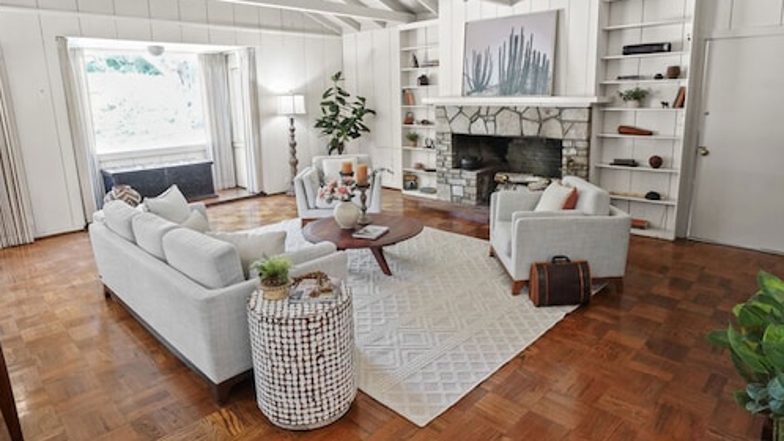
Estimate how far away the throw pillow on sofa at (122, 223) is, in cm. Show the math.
Edges: (123, 201), (123, 238)
Physical size ≈ 25.3 cm
Size in pixels = 238 − 201 = 37 px
Focal length ≈ 480 px
Distance = focal length × physical size / size in pixels = 480 × 25.3 / 37 = 328.2 cm
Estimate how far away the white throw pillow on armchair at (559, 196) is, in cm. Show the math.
Edges: (538, 199), (577, 199)
Physical size ≈ 32.3 cm
Size in pixels = 577 − 538 = 39 px
Distance = focal length × physical size / size in pixels = 480 × 32.3 / 39 = 397.5 cm
